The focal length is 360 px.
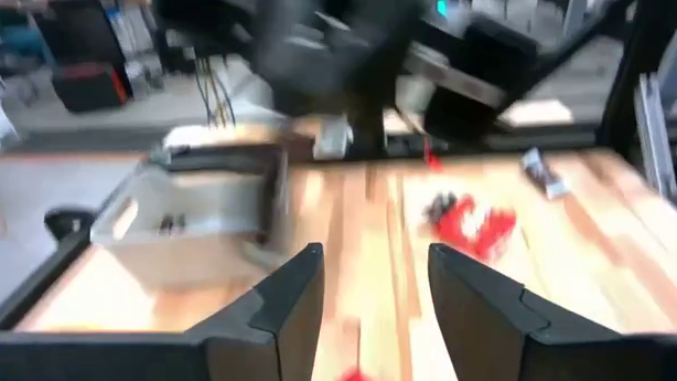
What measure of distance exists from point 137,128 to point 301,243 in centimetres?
312.4

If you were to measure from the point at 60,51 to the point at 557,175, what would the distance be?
14.030ft

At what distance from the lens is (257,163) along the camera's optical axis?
1.836ft

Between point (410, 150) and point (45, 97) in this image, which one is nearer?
point (410, 150)

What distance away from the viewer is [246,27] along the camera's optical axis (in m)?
0.188

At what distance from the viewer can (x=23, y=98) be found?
3.768m

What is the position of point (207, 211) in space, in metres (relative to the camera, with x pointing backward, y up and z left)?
(-0.479, -0.028, 0.174)

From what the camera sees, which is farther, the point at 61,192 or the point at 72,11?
the point at 72,11

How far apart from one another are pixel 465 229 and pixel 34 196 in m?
2.812

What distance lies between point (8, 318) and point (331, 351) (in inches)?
13.22

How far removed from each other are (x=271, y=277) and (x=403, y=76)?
12.4 cm

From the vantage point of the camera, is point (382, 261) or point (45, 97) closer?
point (382, 261)

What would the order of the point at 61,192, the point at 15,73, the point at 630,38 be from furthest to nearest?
the point at 15,73, the point at 61,192, the point at 630,38

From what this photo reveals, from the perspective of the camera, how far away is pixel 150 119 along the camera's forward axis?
3146 mm

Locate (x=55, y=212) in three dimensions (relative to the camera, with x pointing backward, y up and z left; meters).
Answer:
(-0.475, -0.029, 0.375)

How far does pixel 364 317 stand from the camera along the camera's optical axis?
0.332m

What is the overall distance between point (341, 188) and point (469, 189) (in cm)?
17.5

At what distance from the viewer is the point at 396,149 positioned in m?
0.548

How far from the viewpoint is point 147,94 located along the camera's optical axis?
375.1 centimetres

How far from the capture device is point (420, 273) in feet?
1.209

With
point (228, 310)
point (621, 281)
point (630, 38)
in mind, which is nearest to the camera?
point (228, 310)

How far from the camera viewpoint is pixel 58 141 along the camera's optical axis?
117.13 inches

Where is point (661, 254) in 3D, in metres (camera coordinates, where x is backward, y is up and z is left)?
(-0.350, -0.065, -0.326)
